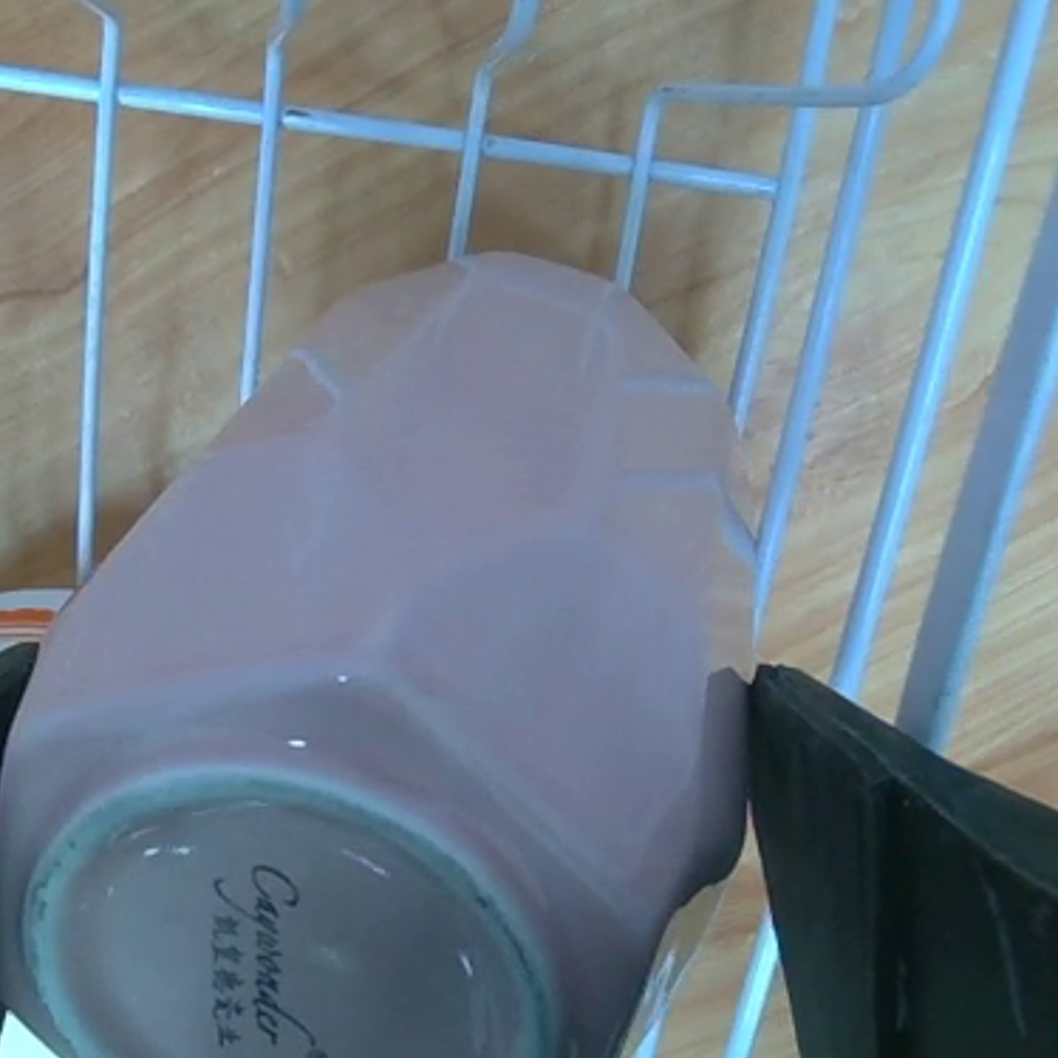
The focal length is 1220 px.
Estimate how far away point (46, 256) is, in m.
0.232
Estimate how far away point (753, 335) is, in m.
0.223
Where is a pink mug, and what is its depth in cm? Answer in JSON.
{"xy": [397, 654], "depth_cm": 10.5}
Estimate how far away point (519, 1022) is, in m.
0.103
